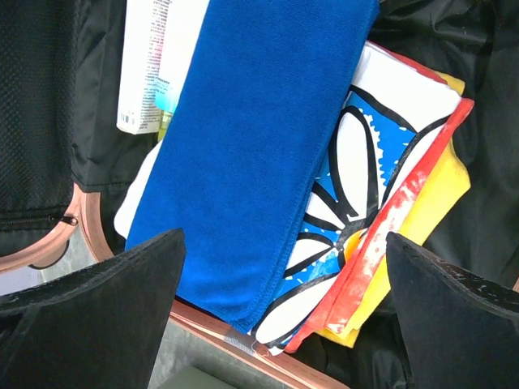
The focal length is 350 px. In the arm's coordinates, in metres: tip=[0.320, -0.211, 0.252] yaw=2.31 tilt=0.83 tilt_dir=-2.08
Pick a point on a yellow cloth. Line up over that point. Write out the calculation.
Yellow cloth: pixel (448, 184)
Spot straight below the gripper: (342, 203)
Gap right in the picture ≈ 0.078 m
Gap up in the picture ≈ 0.014 m
Picture right, in the arm's axes = (cos(yaw), sin(yaw)) = (cos(2.31), sin(2.31)) = (-0.674, 0.739)
Picture up, in the arm's axes = (-sin(yaw), cos(yaw)) = (-0.739, -0.674)
Move = gap right × picture right + gap up × picture up = 0.078 × (-0.674, 0.739) + 0.014 × (-0.739, -0.674) = (-0.063, 0.048) m
New position = tip + move = (0.320, -0.211) + (-0.063, 0.048) = (0.257, -0.163) m
Distance to move = √((-0.063)² + 0.048²) = 0.079 m
Lined up to begin with (within 0.02 m)? 0.079 ≥ 0.02, so no
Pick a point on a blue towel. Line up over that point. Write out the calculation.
Blue towel: pixel (280, 46)
Spot straight below the gripper: (342, 203)
Gap right in the picture ≈ -0.054 m
Gap up in the picture ≈ 0.121 m
Picture right, in the arm's axes = (cos(yaw), sin(yaw)) = (cos(2.31), sin(2.31)) = (-0.674, 0.739)
Picture up, in the arm's axes = (-sin(yaw), cos(yaw)) = (-0.739, -0.674)
Move = gap right × picture right + gap up × picture up = -0.054 × (-0.674, 0.739) + 0.121 × (-0.739, -0.674) = (-0.053, -0.121) m
New position = tip + move = (0.320, -0.211) + (-0.053, -0.121) = (0.267, -0.332) m
Distance to move = √((-0.053)² + (-0.121)²) = 0.132 m
Lined up to begin with (within 0.02 m)? 0.132 ≥ 0.02, so no
